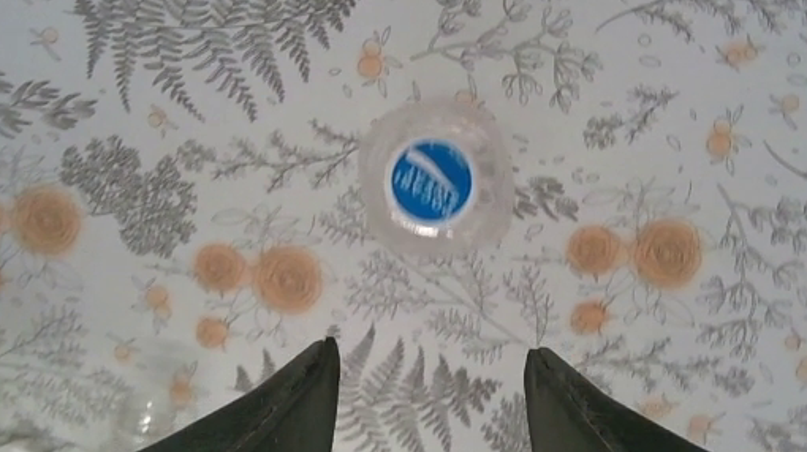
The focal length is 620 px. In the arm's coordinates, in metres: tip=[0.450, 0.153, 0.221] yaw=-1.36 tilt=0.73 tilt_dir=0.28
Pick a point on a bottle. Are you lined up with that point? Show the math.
Bottle: at (432, 166)
Where the gripper would land if it went straight down: (457, 259)
Gap right in the image ~ -0.003 m
Gap up in the image ~ 0.047 m
Image right, in the arm's axes = (cos(yaw), sin(yaw)) = (cos(-1.36), sin(-1.36)) = (0.209, -0.978)
Image up, in the arm's axes = (-sin(yaw), cos(yaw)) = (0.978, 0.209)
Move = gap right * image right + gap up * image up = -0.003 * (0.209, -0.978) + 0.047 * (0.978, 0.209) = (0.045, 0.013) m
Goal = tip + move = (0.450, 0.153) + (0.045, 0.013) = (0.495, 0.166) m
Length of the move = sqrt(0.045**2 + 0.013**2) = 0.047 m
Lined up (within 0.02 m)? 0.047 >= 0.02, so no
